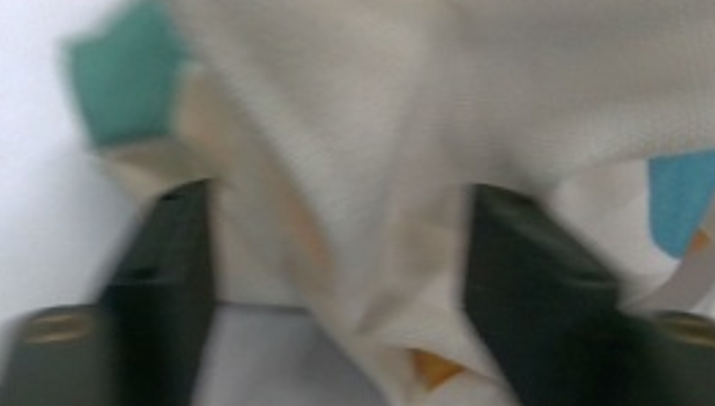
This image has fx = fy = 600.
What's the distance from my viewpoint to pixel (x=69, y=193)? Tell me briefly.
The estimated depth of pixel (x=69, y=193) from the camera is 15.4 centimetres.
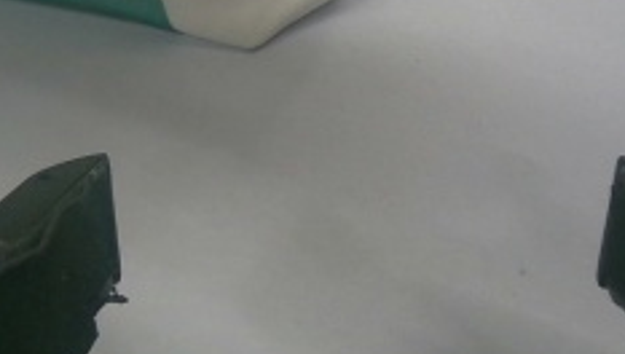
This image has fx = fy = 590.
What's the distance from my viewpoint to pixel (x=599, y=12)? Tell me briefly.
The estimated depth of pixel (x=599, y=12) from the camera is 18.0 centimetres.
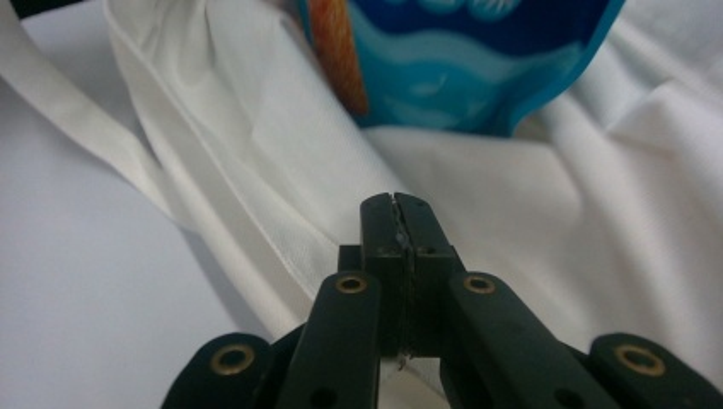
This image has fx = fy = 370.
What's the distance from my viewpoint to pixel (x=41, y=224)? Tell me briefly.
The estimated depth of pixel (x=41, y=224) from the camera is 19.6 centimetres.
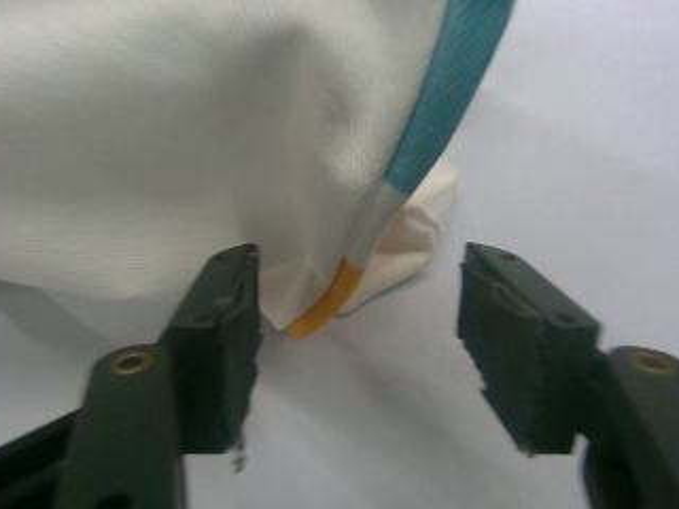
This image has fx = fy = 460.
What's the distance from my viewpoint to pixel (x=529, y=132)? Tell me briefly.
The estimated depth of pixel (x=529, y=132) from the camera is 20.7 centimetres.
